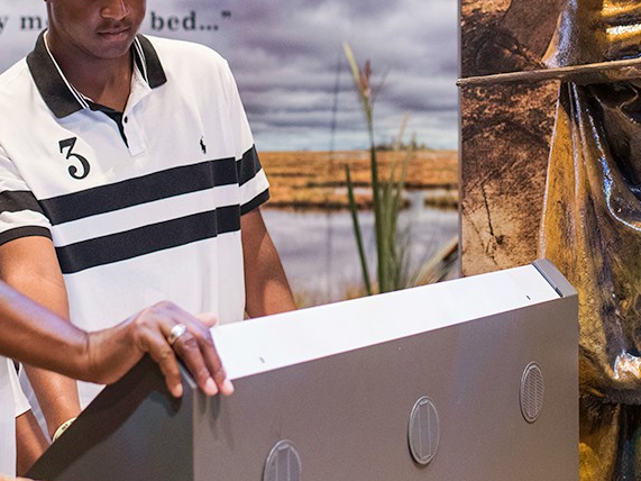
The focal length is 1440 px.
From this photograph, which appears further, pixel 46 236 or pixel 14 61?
pixel 14 61

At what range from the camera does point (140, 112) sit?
2867 mm

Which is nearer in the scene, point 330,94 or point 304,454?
point 304,454

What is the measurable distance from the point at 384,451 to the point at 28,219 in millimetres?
900

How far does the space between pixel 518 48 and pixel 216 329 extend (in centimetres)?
283

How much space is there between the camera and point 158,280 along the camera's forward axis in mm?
2828

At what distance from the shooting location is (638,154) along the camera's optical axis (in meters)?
3.46

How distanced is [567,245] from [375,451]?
148cm

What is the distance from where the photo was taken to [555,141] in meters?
3.59

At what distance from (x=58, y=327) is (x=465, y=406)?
95cm

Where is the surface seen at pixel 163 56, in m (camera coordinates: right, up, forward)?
(-0.33, 0.38, 2.95)

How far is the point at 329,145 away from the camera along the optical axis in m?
4.78

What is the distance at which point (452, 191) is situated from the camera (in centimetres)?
487

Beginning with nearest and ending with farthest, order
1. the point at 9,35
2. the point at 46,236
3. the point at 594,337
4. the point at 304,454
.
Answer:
the point at 304,454
the point at 46,236
the point at 594,337
the point at 9,35

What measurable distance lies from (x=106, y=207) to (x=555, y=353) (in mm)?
945

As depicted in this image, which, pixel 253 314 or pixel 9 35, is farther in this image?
pixel 9 35

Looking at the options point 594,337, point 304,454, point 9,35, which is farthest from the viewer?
point 9,35

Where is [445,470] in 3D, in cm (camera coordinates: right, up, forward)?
(20, -37, 238)

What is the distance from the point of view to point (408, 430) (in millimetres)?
2243

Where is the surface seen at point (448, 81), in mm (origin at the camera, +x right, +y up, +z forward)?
(434, 539, 4861)

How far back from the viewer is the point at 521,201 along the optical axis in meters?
4.49

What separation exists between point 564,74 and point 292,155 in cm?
152

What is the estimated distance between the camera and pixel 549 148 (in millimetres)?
4115
